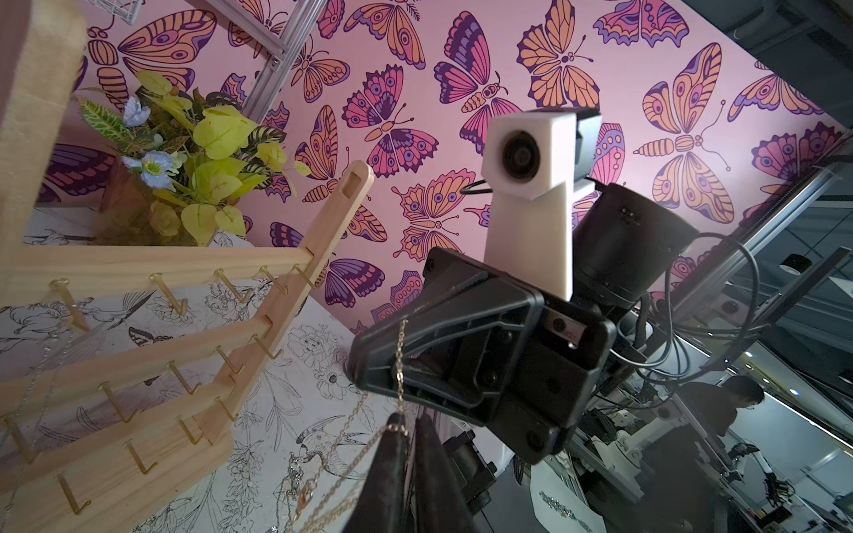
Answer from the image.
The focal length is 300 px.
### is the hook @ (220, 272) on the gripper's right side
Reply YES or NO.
NO

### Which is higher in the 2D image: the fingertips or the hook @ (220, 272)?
The hook @ (220, 272) is higher in the 2D image.

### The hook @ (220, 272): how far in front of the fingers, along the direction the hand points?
For the fingertips to be even with the hook @ (220, 272), the arm must advance 0.127m.

